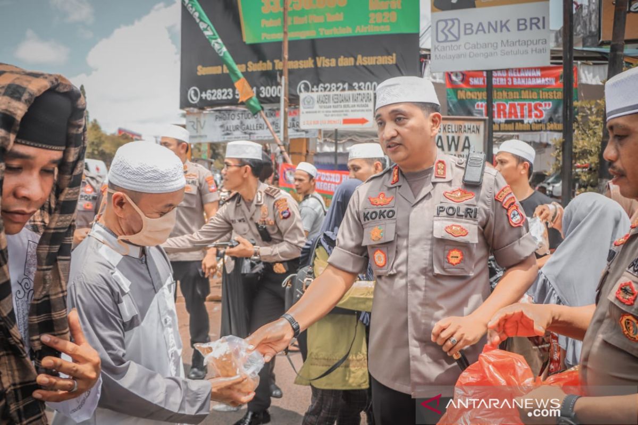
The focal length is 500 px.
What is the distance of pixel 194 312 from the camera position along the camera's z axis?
5363mm

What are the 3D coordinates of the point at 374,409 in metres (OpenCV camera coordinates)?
(0.28, 1.00, 2.54)

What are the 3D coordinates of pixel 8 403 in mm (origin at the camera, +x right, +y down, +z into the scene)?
(-807, 497, 1298)

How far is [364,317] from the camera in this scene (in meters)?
3.35

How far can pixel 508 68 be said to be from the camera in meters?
7.55

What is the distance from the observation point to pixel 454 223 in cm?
229

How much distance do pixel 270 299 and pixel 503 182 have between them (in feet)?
8.21

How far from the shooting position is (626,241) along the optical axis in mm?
1529

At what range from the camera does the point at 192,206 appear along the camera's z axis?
216 inches

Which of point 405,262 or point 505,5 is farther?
point 505,5

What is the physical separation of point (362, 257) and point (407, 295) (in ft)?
1.15

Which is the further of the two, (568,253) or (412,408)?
(568,253)

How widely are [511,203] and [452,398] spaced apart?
3.09ft

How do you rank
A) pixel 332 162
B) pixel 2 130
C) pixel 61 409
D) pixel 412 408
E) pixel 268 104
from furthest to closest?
pixel 268 104, pixel 332 162, pixel 412 408, pixel 61 409, pixel 2 130

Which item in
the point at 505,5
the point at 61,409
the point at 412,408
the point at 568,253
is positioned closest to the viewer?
the point at 61,409

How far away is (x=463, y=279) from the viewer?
229cm

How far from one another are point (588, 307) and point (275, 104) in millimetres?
13529

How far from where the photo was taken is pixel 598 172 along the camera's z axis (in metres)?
7.01

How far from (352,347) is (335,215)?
0.93 m

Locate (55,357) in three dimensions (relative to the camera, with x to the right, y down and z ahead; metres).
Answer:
(-0.73, 0.40, 1.38)

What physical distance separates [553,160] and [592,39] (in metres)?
13.3

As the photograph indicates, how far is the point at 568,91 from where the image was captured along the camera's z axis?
22.3ft

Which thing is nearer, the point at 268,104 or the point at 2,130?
the point at 2,130
